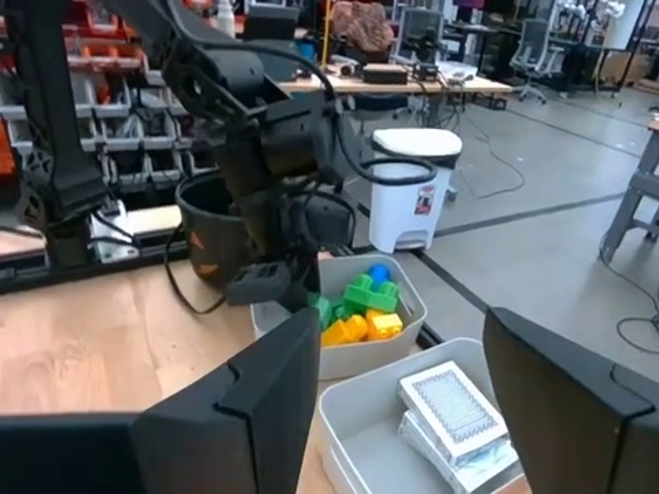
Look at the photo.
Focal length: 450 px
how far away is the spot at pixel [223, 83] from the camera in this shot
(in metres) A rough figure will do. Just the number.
0.37
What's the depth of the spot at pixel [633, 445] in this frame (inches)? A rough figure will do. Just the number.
2
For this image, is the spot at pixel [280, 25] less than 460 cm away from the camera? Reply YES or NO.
YES
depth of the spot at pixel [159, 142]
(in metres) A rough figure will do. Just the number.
2.17
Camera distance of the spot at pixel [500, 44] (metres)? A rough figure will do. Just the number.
6.09
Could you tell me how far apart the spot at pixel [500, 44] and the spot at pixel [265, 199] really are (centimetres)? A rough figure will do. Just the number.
680
